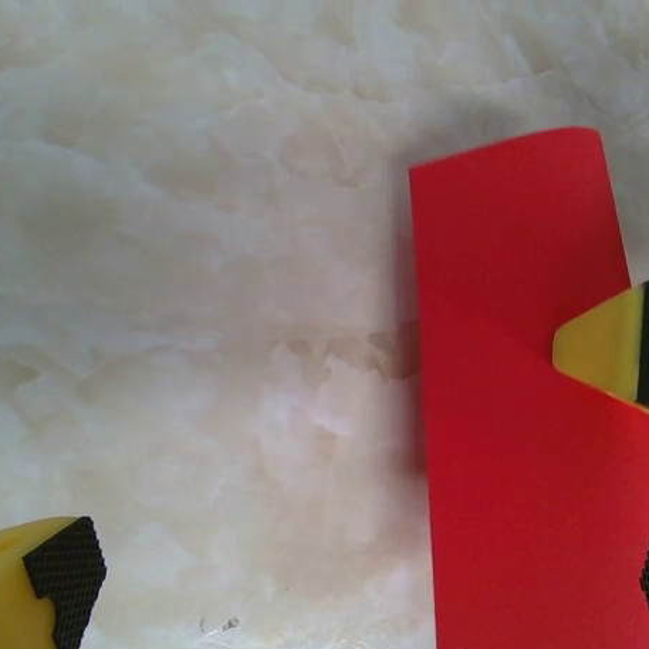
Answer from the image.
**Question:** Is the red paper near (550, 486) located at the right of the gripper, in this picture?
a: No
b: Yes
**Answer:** b

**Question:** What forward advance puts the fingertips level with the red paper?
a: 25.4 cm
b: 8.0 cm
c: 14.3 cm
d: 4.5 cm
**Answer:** b

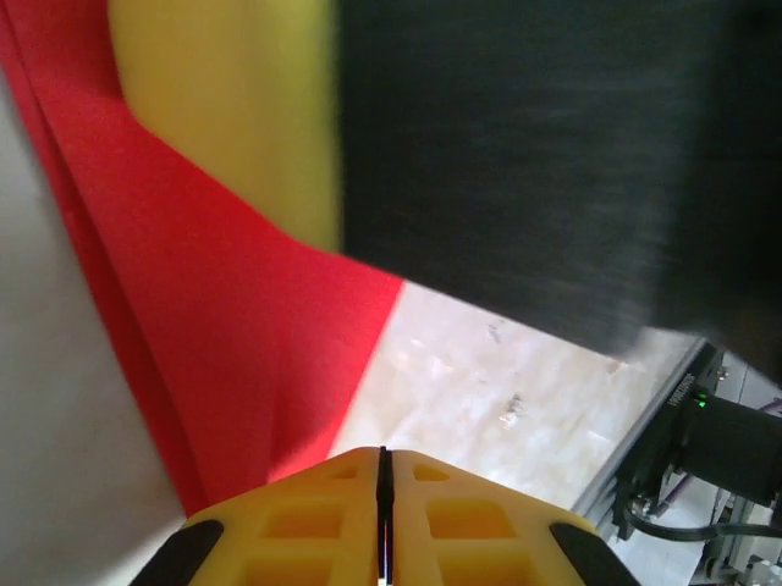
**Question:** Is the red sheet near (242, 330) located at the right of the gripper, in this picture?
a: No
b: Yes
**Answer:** a

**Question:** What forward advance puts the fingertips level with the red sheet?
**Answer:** 0.8 cm

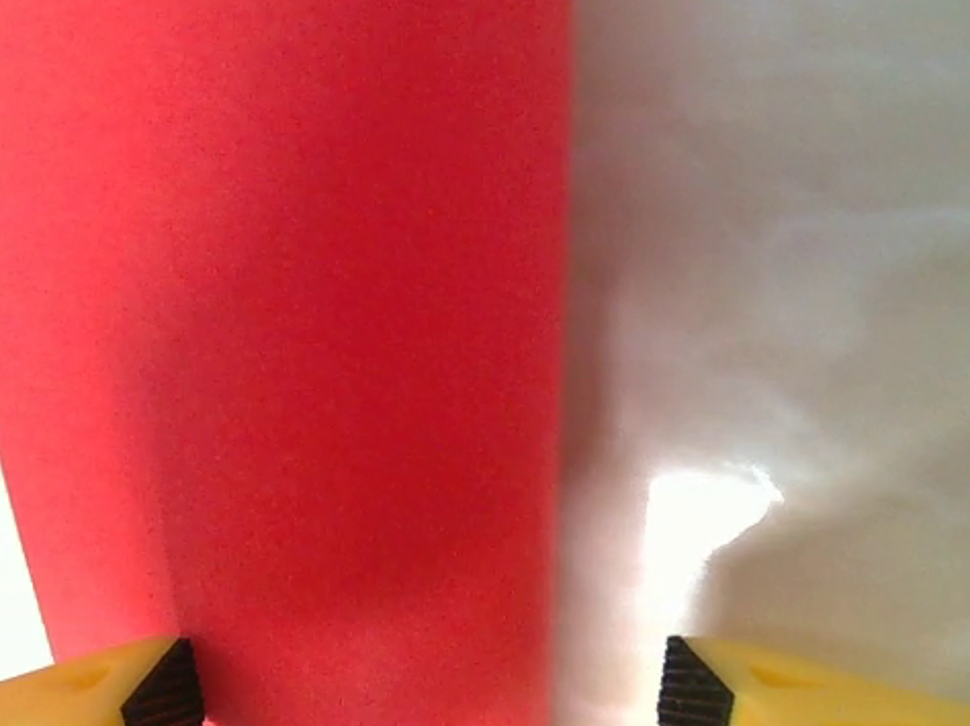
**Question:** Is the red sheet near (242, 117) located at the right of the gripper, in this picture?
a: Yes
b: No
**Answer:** b

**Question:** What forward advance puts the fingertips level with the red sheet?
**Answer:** 0.9 cm

